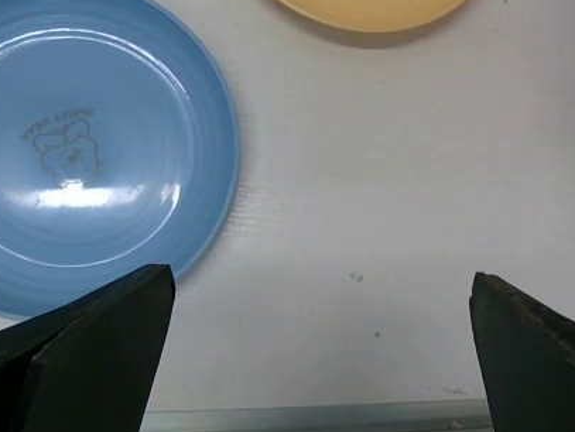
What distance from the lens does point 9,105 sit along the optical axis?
33.8cm

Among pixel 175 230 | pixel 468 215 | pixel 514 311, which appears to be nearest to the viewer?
pixel 514 311

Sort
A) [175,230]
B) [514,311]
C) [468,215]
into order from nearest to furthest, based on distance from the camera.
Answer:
[514,311], [175,230], [468,215]

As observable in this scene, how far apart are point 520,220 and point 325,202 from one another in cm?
13.8

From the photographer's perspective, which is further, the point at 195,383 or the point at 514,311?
the point at 195,383

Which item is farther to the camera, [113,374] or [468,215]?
[468,215]

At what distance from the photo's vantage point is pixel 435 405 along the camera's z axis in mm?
361

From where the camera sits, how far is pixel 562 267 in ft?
1.225

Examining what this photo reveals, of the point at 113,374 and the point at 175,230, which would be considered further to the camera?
the point at 175,230

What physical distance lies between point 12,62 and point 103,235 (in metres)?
0.113

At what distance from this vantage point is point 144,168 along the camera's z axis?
0.345 metres

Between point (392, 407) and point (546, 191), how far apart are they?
0.183 meters

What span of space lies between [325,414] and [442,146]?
19.3 cm

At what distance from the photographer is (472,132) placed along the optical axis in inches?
14.65

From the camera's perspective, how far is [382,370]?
1.174 feet

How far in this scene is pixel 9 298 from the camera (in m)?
0.323

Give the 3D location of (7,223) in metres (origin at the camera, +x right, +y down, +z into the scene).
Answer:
(-0.160, 0.005, 0.334)

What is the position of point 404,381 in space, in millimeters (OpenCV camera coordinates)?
(77, 109, 359)

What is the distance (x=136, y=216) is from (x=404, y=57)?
203 millimetres

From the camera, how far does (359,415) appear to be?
356 mm

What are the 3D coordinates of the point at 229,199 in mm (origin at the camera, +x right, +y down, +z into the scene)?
(-33, -9, 329)

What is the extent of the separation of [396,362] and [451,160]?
0.140m

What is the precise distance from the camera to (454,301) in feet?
1.196
